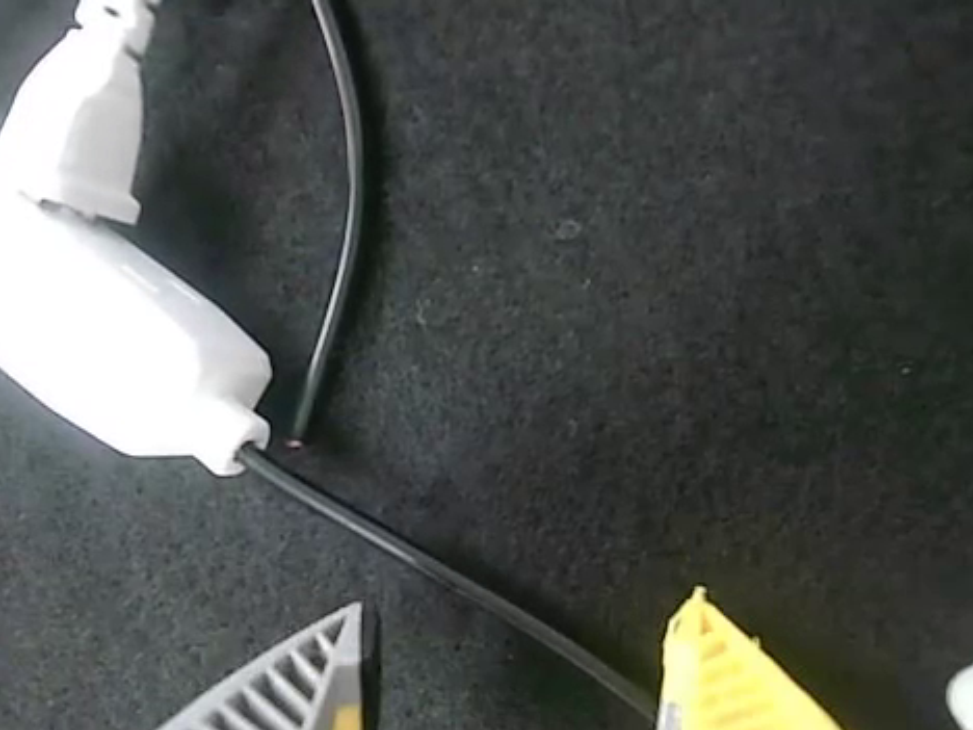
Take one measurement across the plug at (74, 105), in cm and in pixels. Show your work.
True size ≈ 1.7 cm
Endpoints: (15, 100), (141, 112)
Apparent size = √((141 - 15)² + (112 - 100)²) = 127 px
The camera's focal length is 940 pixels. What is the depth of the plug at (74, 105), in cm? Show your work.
Distance = focal length × true size / apparent size = 940 × 1.7 / 127 = 12.6 cm
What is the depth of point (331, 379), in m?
0.146
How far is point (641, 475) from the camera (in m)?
0.131
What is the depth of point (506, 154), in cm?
13.9
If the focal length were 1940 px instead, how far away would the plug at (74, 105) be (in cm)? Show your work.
Distance = focal length × true size / apparent size = 1940 × 1.7 / 127 = 26.0 cm
